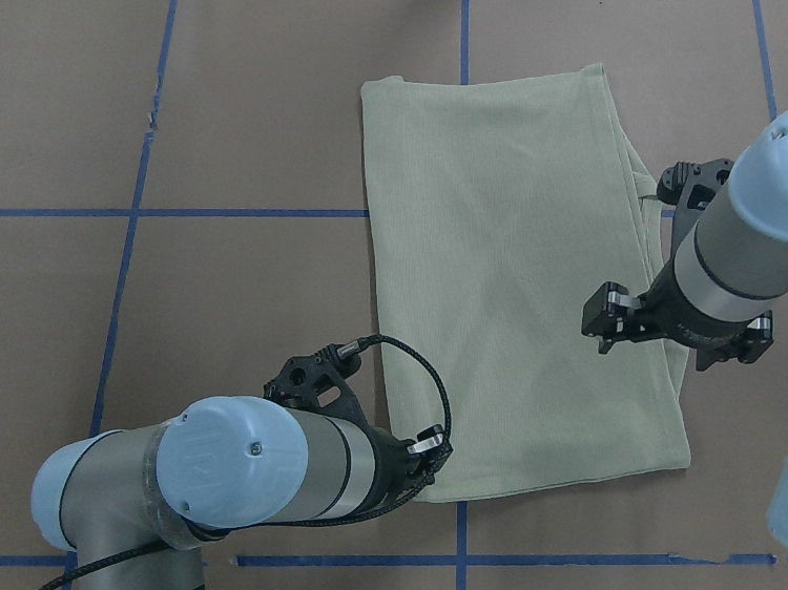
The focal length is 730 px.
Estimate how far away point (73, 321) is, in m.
0.847
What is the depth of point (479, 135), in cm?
93.1
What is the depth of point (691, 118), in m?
0.947
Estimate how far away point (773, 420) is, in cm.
81.5
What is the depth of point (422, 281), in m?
0.851
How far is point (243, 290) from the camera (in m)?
0.860
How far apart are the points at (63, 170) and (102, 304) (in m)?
0.195
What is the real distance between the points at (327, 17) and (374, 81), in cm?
13.9
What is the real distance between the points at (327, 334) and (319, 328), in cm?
1.3
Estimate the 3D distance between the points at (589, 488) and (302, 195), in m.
0.486
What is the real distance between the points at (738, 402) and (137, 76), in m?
0.861
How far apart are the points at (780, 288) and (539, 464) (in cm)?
38.7
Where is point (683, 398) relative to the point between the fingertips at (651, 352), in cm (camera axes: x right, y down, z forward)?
6.7, 6.1, 13.7
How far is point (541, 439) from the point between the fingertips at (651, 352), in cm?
17.1
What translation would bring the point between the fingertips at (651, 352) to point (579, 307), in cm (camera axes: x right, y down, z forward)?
-4.5, -4.1, 17.1
